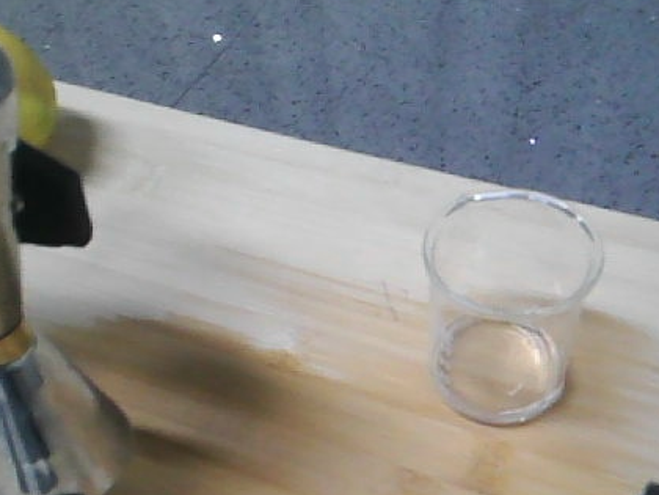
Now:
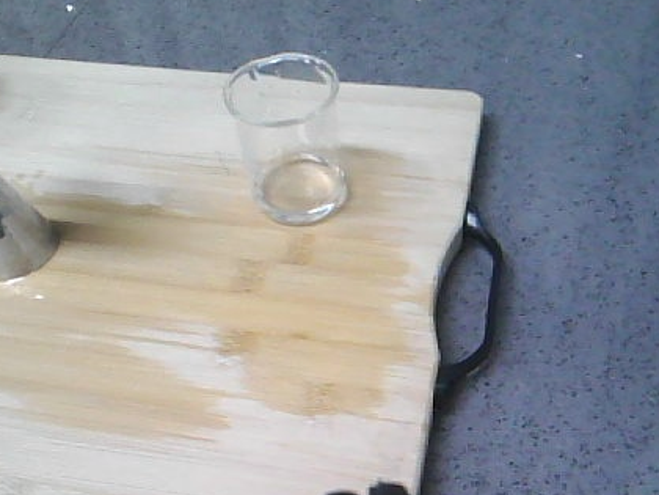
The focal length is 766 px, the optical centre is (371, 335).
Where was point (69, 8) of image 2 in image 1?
[217, 39]
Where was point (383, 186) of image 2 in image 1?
[618, 377]
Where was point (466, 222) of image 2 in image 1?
out of view
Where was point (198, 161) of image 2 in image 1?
[356, 290]
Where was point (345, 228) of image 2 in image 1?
[561, 443]
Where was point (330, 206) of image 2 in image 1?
[540, 404]
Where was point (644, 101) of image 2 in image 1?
out of view
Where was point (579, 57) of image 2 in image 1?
out of view
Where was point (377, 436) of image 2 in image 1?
out of view
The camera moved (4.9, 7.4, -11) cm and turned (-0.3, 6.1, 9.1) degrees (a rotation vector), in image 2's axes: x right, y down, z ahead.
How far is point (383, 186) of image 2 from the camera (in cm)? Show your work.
Match in image 1: (618, 377)
Lens distortion: small
Without the rotation = (618, 377) rotated by (0.3, -6.1, -9.1) degrees = (534, 340)
Shift in y = 340 - 186 = 154 px
Pixels from centre = 340 - 335 = 5 px
Depth = (focal length * move down - pixels from centre * move ahead) / shift = (766 * 7.4 - 5 * (-11)) / 154 = (5668.4 - (-55)) / 154 = 5723.4 / 154 = 37.2 cm
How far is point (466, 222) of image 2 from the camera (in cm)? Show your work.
Match in image 1: out of view, so can't triangulate
Estimated depth: about 36.2 cm
